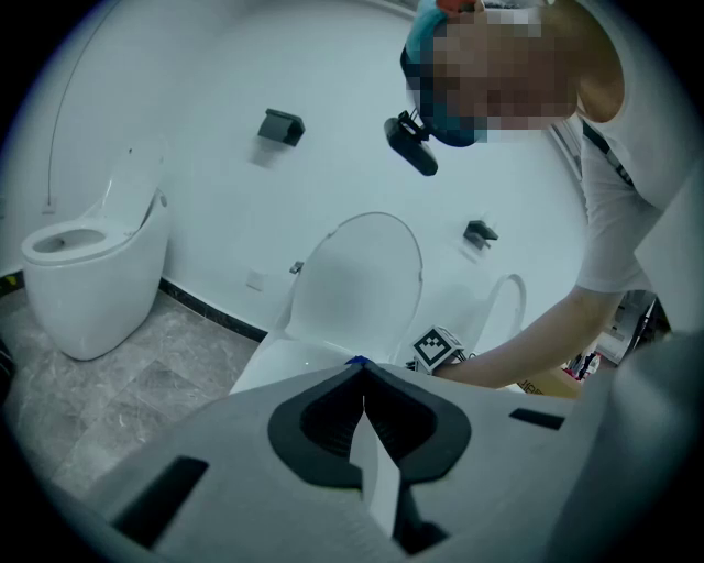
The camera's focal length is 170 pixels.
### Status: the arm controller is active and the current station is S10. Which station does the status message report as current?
The current station is S10.

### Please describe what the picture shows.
The picture shows a wide-angle view from a gripper in a room with white walls, several white toilets and a person in a white top reaching forward on the right.

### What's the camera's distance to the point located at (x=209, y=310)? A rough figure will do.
about 73 centimeters

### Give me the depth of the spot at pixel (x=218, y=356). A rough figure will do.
about 59 centimeters

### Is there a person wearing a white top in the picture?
Yes, there is.

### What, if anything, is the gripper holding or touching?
A thin white strip, apparently.

